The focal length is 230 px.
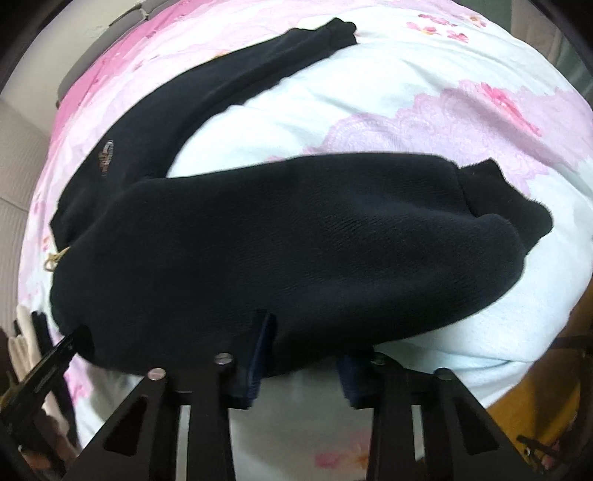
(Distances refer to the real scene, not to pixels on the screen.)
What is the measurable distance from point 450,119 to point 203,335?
24.0 cm

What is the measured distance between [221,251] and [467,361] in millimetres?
151

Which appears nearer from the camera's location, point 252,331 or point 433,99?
point 252,331

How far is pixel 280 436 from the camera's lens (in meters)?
0.100

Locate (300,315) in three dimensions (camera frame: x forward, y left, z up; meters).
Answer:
(0.103, 0.000, -0.028)

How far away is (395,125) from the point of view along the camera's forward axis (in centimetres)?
14.3

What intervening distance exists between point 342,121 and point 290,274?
124 millimetres

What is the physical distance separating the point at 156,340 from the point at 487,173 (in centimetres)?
24.4

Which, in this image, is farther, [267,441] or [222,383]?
[267,441]

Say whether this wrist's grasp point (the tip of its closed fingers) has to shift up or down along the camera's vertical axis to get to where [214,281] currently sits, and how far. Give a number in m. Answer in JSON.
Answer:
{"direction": "up", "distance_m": 0.021}

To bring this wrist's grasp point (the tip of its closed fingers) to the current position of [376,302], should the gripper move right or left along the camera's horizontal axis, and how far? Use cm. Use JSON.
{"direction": "right", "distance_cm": 3.1}

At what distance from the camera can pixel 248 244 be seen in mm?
124

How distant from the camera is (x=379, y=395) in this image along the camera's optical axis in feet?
0.200

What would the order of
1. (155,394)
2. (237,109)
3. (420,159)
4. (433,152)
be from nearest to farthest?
(155,394) → (420,159) → (433,152) → (237,109)

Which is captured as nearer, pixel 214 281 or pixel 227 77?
pixel 214 281

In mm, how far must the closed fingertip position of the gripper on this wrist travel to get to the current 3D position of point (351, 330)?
43

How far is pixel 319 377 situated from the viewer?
0.106m

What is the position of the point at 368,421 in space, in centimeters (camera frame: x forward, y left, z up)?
(9.3, -3.6, -8.7)

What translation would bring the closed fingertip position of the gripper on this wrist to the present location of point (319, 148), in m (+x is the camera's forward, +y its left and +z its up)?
(0.022, -0.013, 0.112)

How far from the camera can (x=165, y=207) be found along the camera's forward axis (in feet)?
0.429

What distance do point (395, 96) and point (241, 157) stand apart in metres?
0.139

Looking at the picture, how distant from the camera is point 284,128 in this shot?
0.518 feet

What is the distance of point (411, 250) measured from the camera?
0.096 metres

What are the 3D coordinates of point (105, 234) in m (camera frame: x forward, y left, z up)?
(0.137, 0.159, 0.017)

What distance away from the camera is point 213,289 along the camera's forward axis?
12.4 cm

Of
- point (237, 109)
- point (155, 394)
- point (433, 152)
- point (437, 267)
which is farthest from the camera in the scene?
point (237, 109)

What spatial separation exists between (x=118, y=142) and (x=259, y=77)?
0.612 feet
